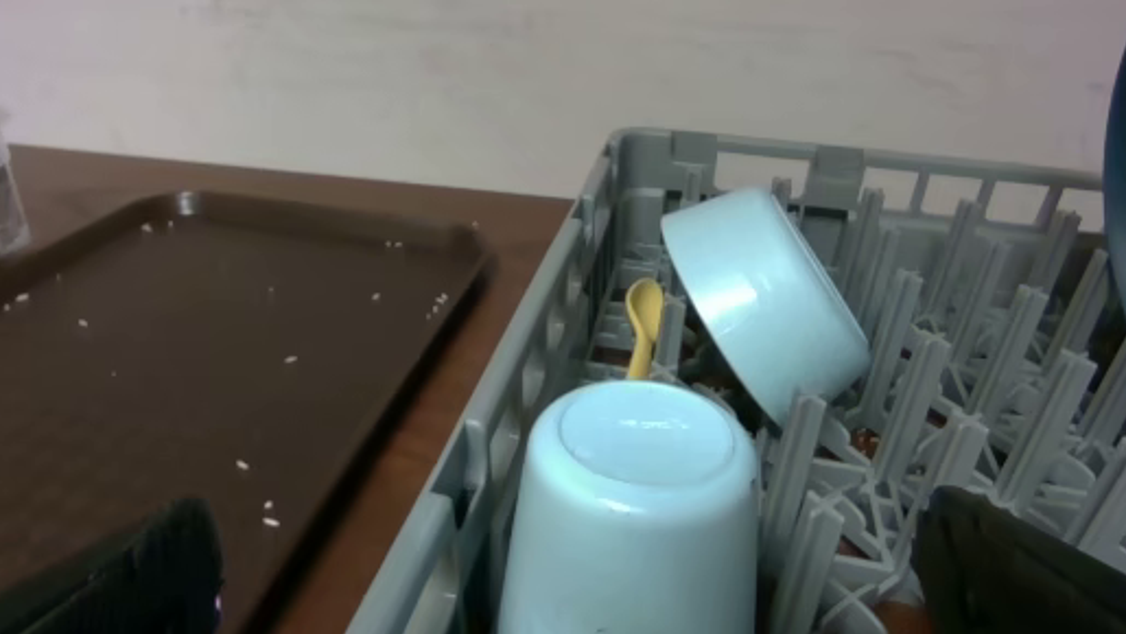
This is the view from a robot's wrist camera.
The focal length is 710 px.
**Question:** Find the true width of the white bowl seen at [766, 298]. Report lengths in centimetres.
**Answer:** Close to 5.3 centimeters.

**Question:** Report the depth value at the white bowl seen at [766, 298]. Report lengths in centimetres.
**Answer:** Maybe 28.5 centimeters.

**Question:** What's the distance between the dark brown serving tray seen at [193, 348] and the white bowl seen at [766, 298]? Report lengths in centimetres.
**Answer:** About 32.5 centimeters, straight-line.

